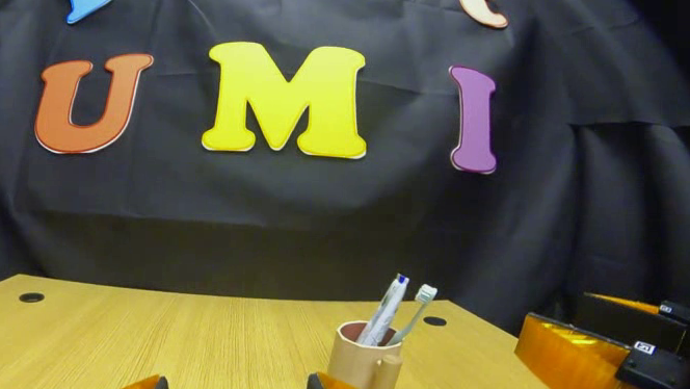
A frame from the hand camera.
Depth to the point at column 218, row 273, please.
56.7 cm from the camera.
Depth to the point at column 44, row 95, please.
45.3 cm from the camera.
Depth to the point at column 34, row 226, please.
43.8 cm from the camera.
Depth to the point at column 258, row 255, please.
59.2 cm from the camera.
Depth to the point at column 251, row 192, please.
60.3 cm from the camera.
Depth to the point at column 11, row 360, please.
18.1 cm from the camera.
